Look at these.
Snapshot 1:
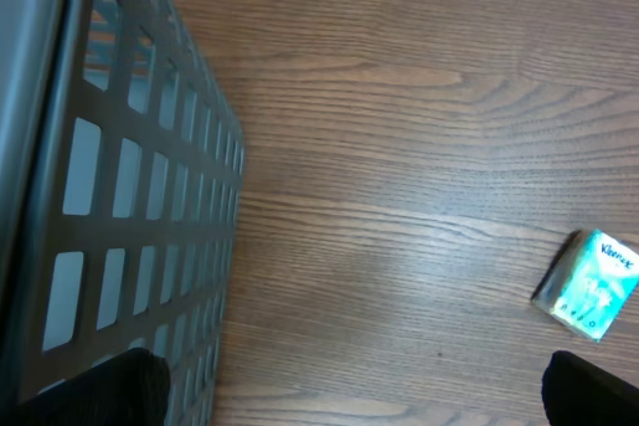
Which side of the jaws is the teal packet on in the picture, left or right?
right

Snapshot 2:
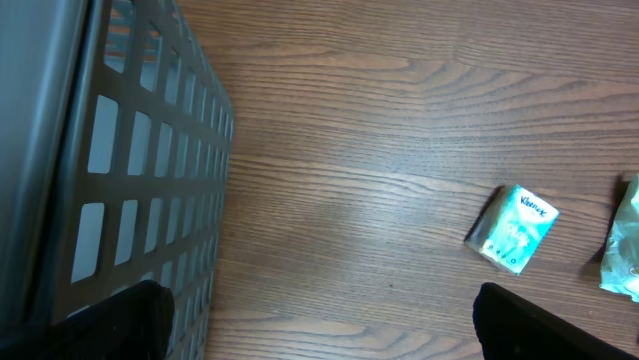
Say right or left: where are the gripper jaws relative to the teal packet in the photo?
left

